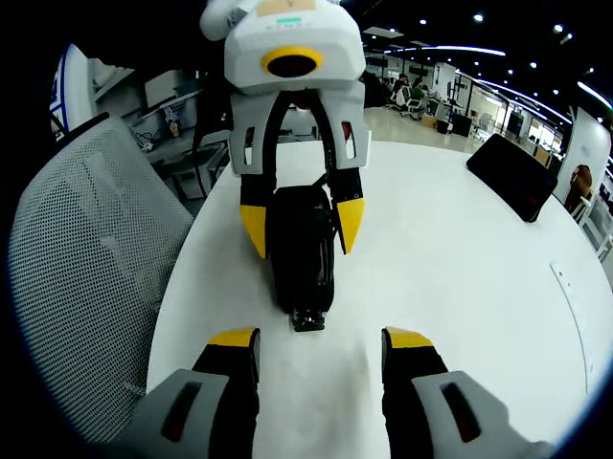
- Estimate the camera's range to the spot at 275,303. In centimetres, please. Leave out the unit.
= 17
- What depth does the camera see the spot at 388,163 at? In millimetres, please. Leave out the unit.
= 368
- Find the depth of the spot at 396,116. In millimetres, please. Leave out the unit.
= 3909
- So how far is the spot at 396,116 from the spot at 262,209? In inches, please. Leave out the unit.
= 200
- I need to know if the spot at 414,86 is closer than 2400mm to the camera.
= No.
